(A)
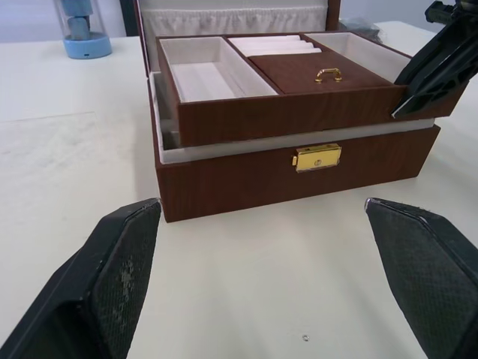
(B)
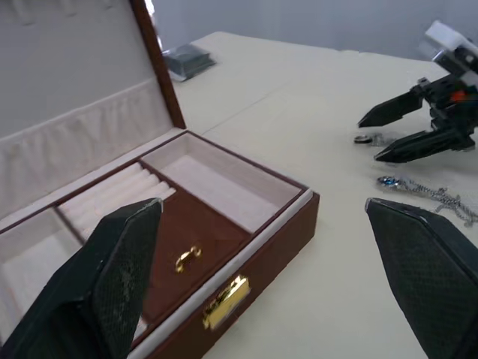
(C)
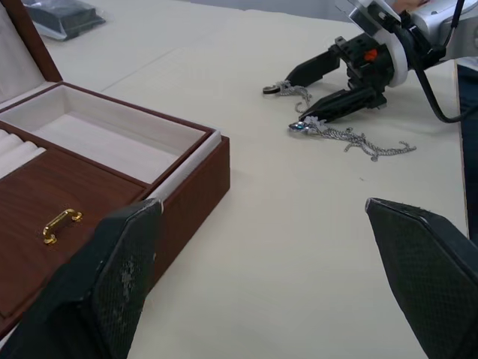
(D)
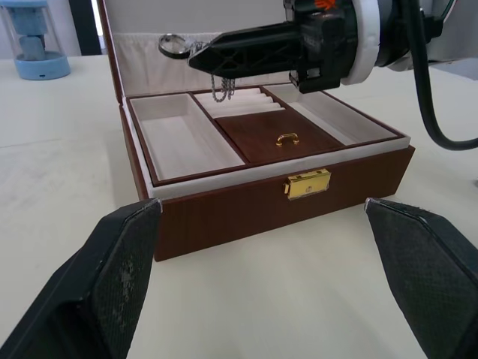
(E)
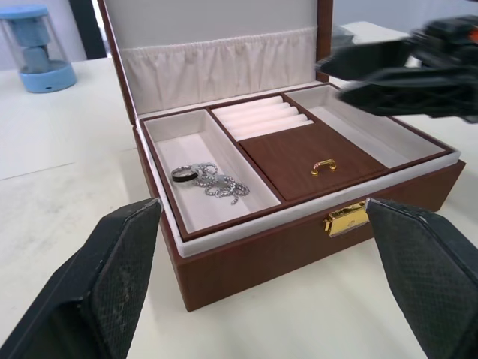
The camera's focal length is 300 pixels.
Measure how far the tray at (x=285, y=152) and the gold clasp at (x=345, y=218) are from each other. 2.9 in
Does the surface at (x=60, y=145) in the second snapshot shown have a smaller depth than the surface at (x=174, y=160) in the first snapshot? No
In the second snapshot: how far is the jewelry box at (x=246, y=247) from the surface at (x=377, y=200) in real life 4.6 in
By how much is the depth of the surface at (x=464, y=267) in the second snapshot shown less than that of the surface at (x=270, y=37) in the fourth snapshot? 4.9 in
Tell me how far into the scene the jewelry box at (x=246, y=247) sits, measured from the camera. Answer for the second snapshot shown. 7.8 in
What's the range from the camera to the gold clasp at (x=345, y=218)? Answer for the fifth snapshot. 7.5 in
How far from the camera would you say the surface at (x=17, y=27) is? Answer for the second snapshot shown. 9.2 in
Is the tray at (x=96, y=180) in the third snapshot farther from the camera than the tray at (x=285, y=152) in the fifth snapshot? No
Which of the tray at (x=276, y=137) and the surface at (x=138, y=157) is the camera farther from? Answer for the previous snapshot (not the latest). The tray at (x=276, y=137)
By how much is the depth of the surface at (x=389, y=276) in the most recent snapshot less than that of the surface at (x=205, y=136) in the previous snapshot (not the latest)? 7.7 in
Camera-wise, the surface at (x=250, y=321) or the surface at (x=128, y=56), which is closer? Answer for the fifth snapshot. The surface at (x=250, y=321)
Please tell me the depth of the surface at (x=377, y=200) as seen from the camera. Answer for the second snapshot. 3.9 in
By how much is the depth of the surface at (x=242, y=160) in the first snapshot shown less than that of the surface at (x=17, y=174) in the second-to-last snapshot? 3.2 in
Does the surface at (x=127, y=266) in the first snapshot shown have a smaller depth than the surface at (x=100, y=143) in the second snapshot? Yes
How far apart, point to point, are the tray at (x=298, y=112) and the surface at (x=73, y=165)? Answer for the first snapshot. 8.6 in
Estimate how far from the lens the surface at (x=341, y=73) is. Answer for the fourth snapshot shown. 7.6 in
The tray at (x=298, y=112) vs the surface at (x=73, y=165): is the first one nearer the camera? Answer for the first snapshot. Yes
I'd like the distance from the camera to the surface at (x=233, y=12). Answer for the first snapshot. 13.4 in
